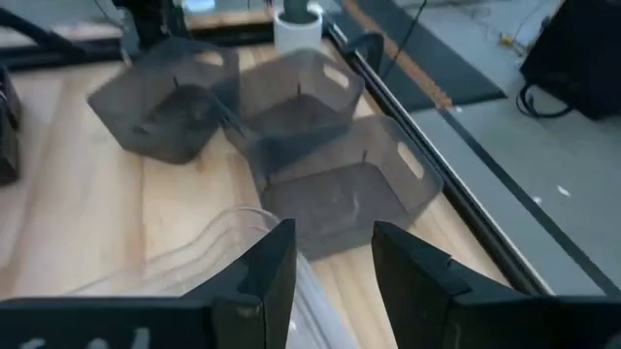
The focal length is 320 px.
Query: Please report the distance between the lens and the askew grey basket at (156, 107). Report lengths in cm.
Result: 52.4 cm
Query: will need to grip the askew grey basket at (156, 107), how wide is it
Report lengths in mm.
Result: 218 mm
